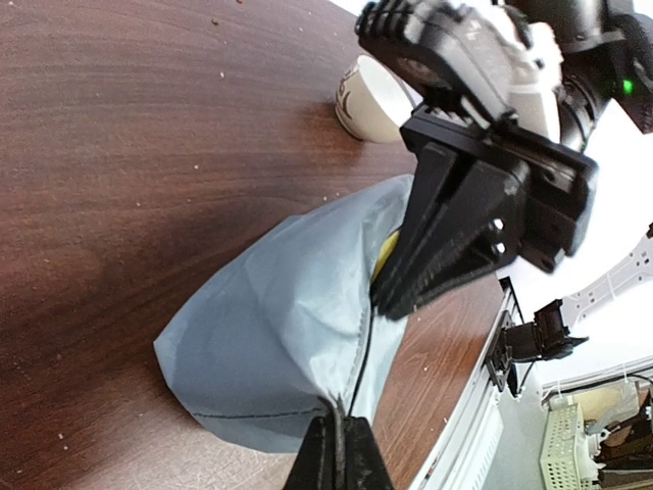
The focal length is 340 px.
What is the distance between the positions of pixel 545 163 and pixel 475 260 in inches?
2.40

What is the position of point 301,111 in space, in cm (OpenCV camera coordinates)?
(-3.6, -15.2, 34.2)

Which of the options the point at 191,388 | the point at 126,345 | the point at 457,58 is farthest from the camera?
the point at 126,345

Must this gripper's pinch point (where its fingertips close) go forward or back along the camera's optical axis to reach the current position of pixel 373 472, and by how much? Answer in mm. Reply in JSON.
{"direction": "back", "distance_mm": 28}

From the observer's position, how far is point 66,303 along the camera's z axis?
0.133 metres

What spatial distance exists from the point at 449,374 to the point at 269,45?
443 mm

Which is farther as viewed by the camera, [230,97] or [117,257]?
[230,97]

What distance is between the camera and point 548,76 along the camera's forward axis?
0.096 metres

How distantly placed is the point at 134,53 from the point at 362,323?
259 mm

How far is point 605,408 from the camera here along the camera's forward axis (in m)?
0.671

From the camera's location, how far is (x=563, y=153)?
11.3 cm

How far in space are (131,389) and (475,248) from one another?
190 mm

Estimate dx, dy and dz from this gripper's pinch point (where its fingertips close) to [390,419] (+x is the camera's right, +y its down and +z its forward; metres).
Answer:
(0.047, 0.091, 0.184)

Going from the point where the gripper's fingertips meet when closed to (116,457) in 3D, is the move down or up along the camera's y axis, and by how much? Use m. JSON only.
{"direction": "down", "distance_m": 0.045}

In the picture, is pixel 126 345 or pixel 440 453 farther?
pixel 440 453

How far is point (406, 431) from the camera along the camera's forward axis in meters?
0.288

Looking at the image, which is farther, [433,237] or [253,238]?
[253,238]

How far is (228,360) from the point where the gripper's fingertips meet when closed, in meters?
0.045

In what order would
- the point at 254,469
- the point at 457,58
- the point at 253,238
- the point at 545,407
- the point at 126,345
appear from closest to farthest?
the point at 457,58 → the point at 126,345 → the point at 254,469 → the point at 253,238 → the point at 545,407

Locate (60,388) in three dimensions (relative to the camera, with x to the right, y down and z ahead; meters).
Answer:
(-0.129, 0.062, 0.117)

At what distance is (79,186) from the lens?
15.4 centimetres

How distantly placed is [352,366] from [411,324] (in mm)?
259

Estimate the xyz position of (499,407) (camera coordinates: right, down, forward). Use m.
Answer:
(0.256, 0.238, 0.460)

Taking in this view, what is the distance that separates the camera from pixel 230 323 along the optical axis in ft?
0.388

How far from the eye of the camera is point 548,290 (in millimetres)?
675

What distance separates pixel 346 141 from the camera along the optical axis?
1.268 ft

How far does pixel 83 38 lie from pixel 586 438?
3.417ft
